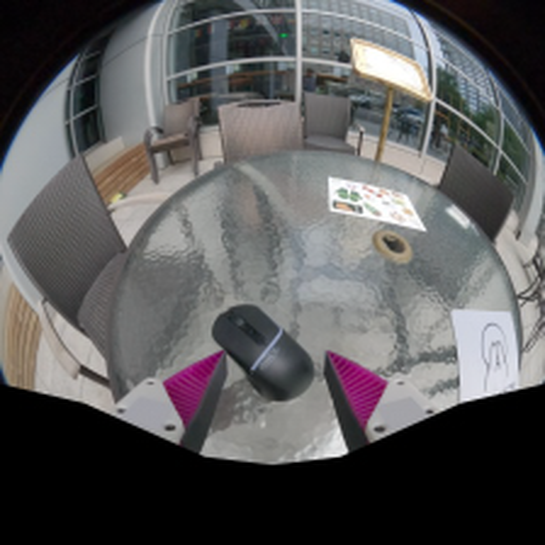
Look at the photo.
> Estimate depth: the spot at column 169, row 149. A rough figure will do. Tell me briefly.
Depth: 190 cm.
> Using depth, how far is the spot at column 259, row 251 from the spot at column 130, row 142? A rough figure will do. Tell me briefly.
325 cm
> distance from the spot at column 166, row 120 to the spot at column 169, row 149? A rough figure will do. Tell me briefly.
roughly 60 cm
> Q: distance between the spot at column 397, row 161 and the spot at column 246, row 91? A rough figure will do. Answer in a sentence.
That's roughly 225 cm.
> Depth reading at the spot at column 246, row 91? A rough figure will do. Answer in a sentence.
I'd say 204 cm.
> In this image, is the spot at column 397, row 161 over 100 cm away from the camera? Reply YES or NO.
YES
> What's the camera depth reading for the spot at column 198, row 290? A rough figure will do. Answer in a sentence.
That's 27 cm.
